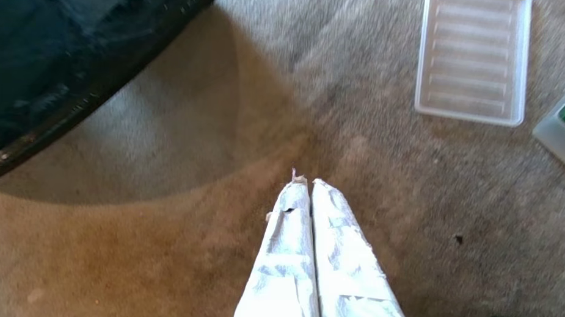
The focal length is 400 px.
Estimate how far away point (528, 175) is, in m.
0.67
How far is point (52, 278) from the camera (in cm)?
67.0
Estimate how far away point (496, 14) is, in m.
0.71
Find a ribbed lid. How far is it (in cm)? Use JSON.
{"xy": [471, 53], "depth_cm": 70.0}
